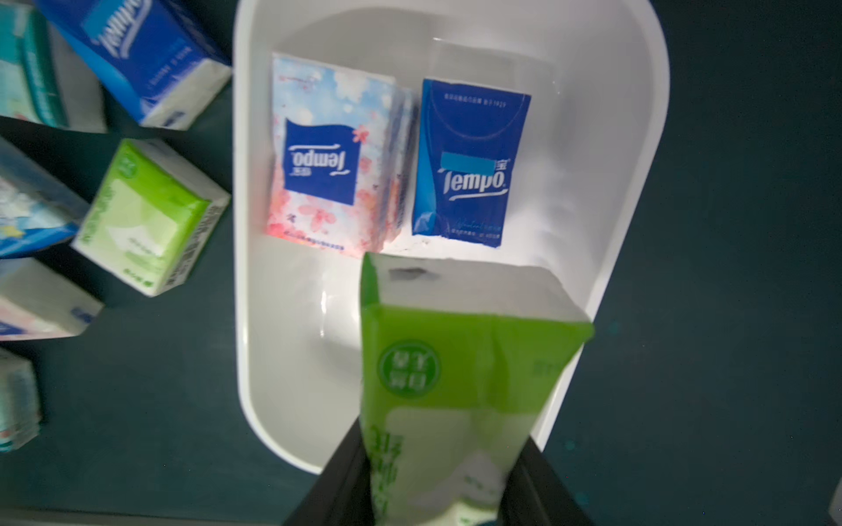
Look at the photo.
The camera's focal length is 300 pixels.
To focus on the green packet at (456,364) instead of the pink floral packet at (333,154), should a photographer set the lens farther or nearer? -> Nearer
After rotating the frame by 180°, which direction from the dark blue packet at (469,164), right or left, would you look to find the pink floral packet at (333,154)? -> Right
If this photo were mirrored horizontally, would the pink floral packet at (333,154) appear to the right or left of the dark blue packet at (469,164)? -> Right
